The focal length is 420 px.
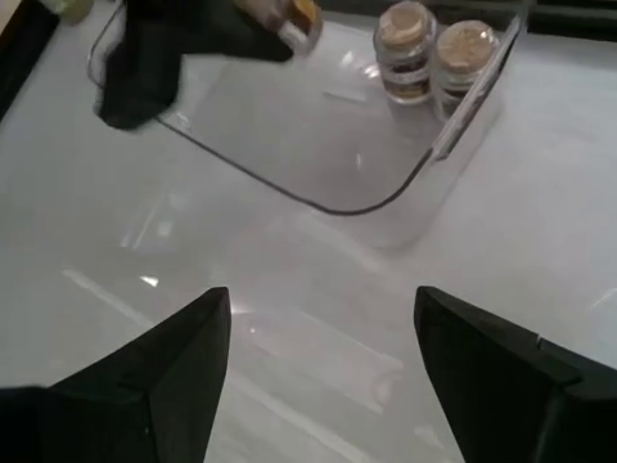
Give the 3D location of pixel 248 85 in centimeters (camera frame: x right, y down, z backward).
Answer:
(-5.4, -13.0, -36.9)

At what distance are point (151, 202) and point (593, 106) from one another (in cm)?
33.9

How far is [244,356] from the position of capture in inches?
11.54

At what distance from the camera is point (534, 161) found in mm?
268

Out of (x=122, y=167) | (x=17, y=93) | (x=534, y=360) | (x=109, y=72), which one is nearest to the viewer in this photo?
(x=534, y=360)

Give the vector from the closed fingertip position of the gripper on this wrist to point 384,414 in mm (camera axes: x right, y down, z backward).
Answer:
(41, 91, -142)

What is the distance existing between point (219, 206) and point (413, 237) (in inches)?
6.20

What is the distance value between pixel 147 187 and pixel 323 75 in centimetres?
18.6

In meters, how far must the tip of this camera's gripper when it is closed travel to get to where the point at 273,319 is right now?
0.193

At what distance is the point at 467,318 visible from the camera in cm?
8.5

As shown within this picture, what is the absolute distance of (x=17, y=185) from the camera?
447 mm

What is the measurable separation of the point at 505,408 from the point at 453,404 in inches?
0.73

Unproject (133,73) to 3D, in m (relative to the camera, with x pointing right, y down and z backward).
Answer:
(-0.075, -0.067, -0.173)

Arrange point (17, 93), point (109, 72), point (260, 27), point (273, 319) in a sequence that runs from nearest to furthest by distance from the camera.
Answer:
point (109, 72), point (260, 27), point (273, 319), point (17, 93)

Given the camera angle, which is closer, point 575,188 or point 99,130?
point 575,188

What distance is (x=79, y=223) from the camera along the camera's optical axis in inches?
15.53

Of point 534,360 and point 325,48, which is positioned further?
point 325,48

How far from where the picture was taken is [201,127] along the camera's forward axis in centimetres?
37.4

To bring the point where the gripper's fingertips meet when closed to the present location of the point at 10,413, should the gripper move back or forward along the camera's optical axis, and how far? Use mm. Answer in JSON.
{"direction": "back", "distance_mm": 76}

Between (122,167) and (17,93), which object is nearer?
(122,167)

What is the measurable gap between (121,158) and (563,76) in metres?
0.372

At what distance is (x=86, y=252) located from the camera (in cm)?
37.9

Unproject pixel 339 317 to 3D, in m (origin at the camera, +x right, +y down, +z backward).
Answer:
(0.021, 0.057, -0.279)

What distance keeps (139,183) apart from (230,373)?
0.200 m

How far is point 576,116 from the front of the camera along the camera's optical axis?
26.7 cm

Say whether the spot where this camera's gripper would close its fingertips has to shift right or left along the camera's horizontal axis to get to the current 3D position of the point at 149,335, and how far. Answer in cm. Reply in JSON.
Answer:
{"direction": "left", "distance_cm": 3.5}

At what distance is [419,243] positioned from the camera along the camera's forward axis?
0.906 feet
